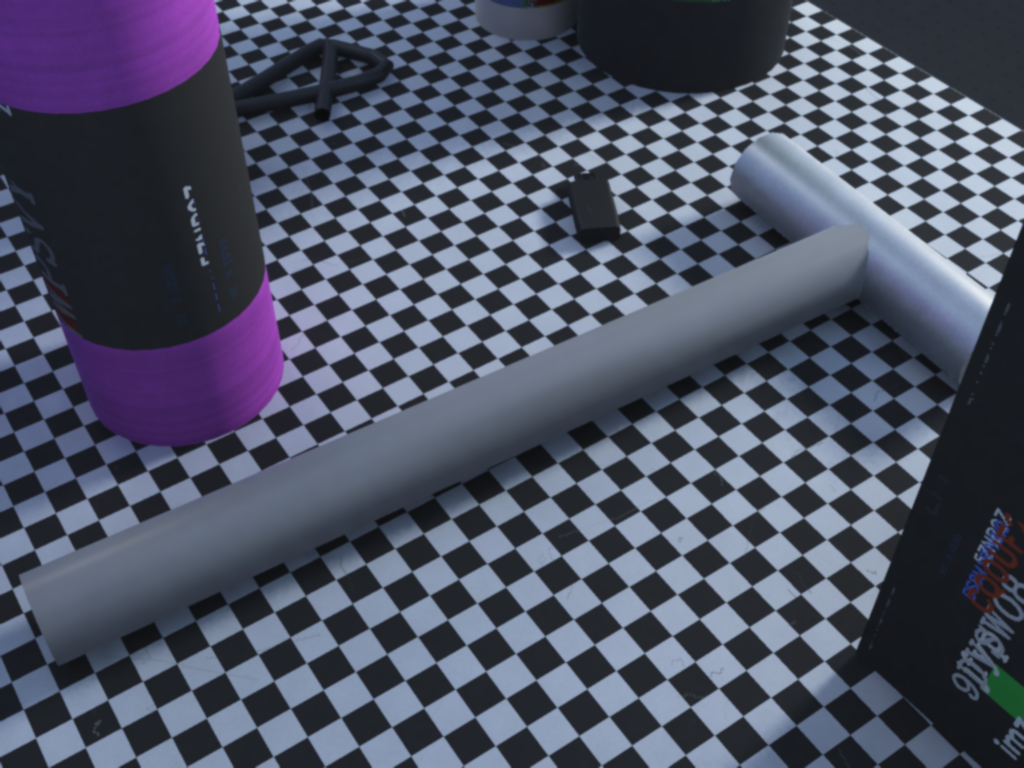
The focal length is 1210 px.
The distance between the camera and pixel column 534, row 515 comes out to thirty-four centimetres.
The distance between the camera and pixel column 222, row 16 comes out to fifty-three centimetres.
The distance between the camera and the hammer at column 525, row 403 comes out to thirty-four centimetres.
The distance between the camera and the plug at column 593, row 209 comes out to forty-two centimetres.
The distance between the camera and pixel column 462, row 591 comes out to thirty-two centimetres.
The distance between the camera and pixel column 985, row 447 comes out to twenty-four centimetres.
